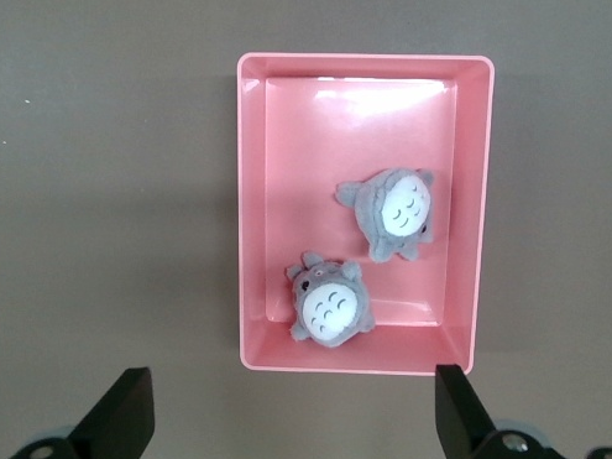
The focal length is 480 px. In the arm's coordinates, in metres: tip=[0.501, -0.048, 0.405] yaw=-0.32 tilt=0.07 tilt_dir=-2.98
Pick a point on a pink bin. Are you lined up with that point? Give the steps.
Pink bin: pixel (250, 210)
Going straight down, the gripper lands at: (333, 199)
Error right in the image: about -0.086 m
Error up in the image: about -0.002 m
Image right, in the arm's axes = (cos(yaw), sin(yaw)) = (cos(-0.32), sin(-0.32)) = (0.949, -0.315)
Image up, in the arm's axes = (-sin(yaw), cos(yaw)) = (0.315, 0.949)
Move = error right * image right + error up * image up = -0.086 * (0.949, -0.315) + (-0.002) * (0.315, 0.949) = (-0.082, 0.025) m
Target = tip + move = (0.501, -0.048) + (-0.082, 0.025) = (0.419, -0.023) m
Distance to move = sqrt((-0.082)^2 + 0.025^2) = 0.086 m
Lined up (within 0.02 m)? 0.086 >= 0.02, so no
